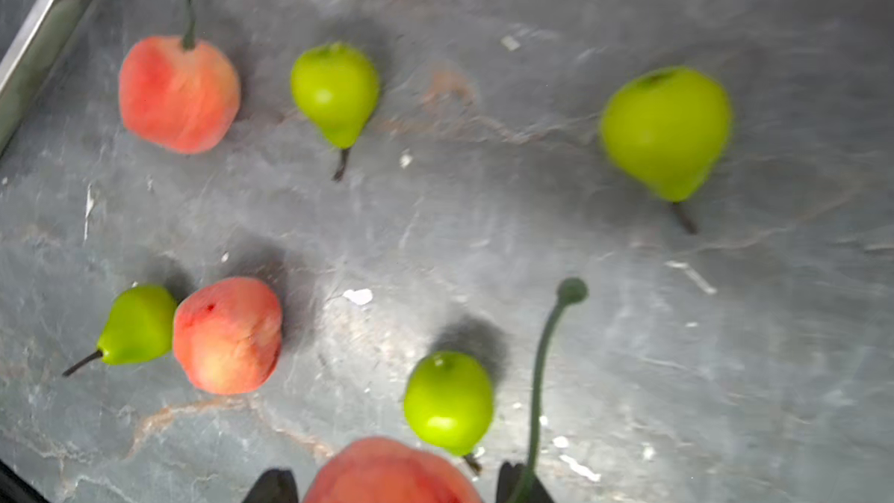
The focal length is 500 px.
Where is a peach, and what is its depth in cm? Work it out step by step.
Location: (228, 318)
Edges: (173, 335), (281, 335)
Size in pixels = 281 − 173 = 108 px
Actual size ≈ 3.9 cm
Depth = focal length × actual size / size in pixels = 500 × 3.9 / 108 = 18.1 cm
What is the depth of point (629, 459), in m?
0.171
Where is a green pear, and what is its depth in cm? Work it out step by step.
Location: (134, 340)
Edges: (113, 303), (124, 363)
Size in pixels = √((124 − 113)² + (363 − 303)²) = 61 px
Actual size ≈ 2.4 cm
Depth = focal length × actual size / size in pixels = 500 × 2.4 / 61 = 19.7 cm
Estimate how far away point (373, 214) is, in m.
0.195
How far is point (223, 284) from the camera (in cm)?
19.5
